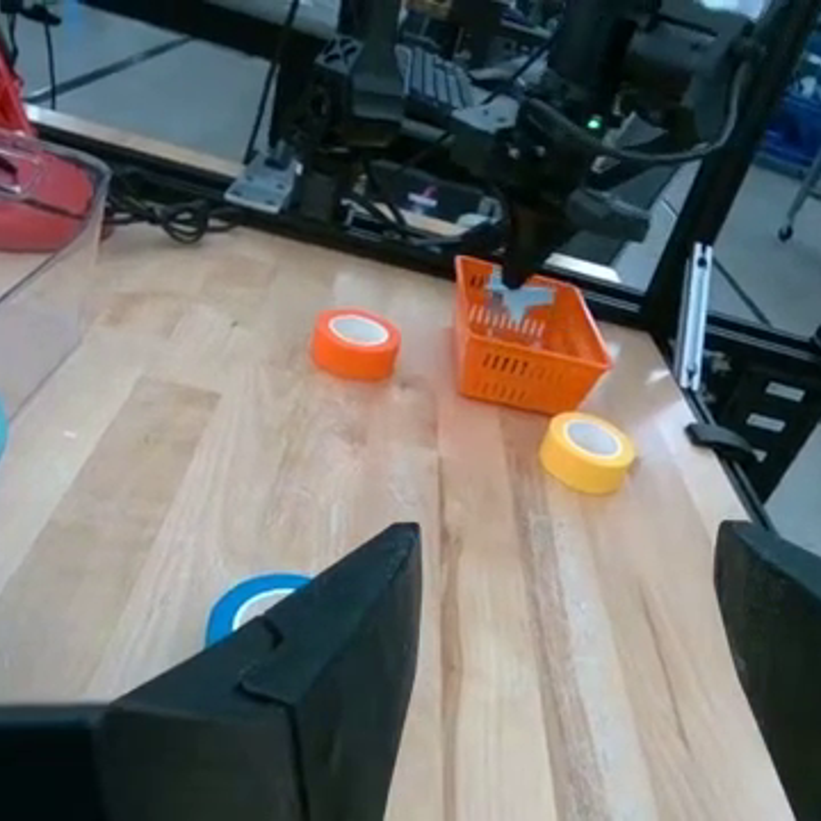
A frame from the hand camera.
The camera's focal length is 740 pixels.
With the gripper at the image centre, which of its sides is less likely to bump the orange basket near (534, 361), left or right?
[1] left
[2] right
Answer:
1
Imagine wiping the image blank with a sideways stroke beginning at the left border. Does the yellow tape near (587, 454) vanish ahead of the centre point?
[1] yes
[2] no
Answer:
2
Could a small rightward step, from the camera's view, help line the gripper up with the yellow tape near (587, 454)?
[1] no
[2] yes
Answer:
2
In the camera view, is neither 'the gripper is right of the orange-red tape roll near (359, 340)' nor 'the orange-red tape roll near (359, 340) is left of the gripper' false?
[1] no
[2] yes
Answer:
2
